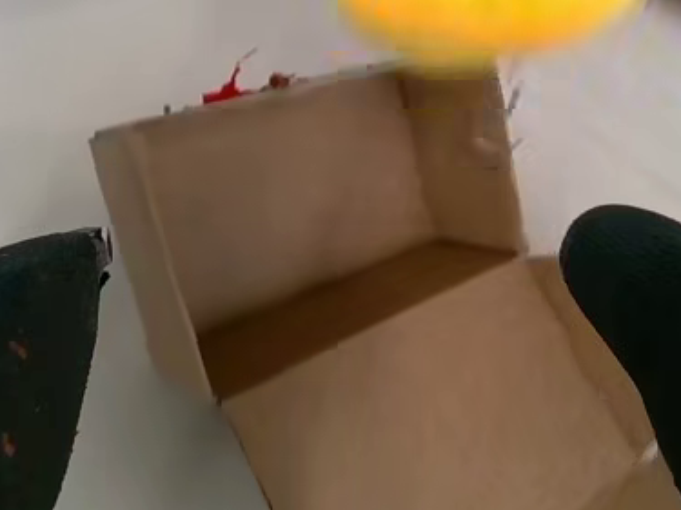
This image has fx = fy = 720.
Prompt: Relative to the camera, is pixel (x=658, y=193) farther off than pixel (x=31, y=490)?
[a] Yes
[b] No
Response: a

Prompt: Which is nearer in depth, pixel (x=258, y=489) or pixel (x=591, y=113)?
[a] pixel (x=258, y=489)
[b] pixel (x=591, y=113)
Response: a

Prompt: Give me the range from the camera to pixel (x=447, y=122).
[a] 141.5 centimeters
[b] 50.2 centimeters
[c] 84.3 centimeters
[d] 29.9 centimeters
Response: d

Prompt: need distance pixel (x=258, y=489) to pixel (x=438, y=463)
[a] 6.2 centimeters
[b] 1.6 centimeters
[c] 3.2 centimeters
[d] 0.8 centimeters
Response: a

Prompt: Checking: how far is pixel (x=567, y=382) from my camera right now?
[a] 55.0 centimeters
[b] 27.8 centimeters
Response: b

